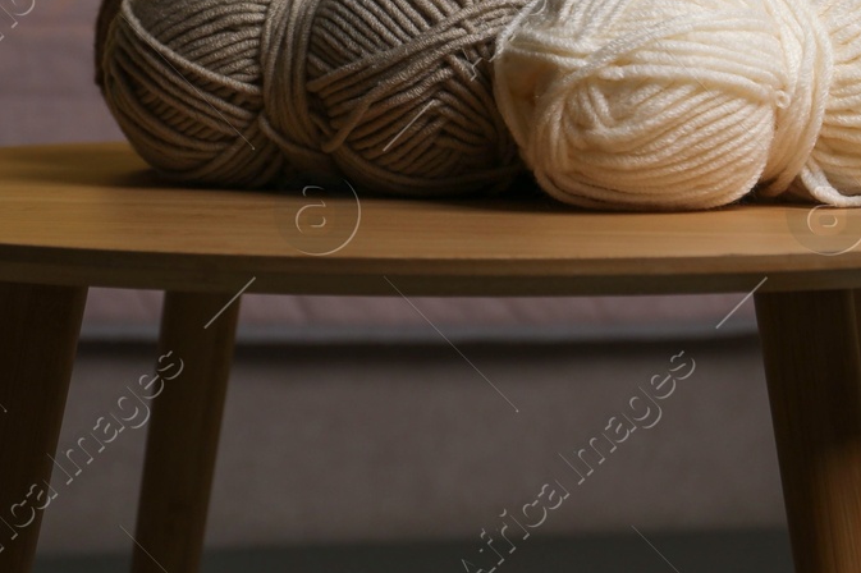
1. the depth at the beige yarn ball at (316, 69) (centimeters)? Roughly is fine.
Looks like 101 centimeters.
2. How far back from the lens is the table tabletop at (436, 241) (centimeters)? Roughly is fine.
It's 91 centimeters away.
3. camera to the ball of yarn at (763, 76) distance pls
Answer in centimeters. Roughly is fine.
About 96 centimeters.
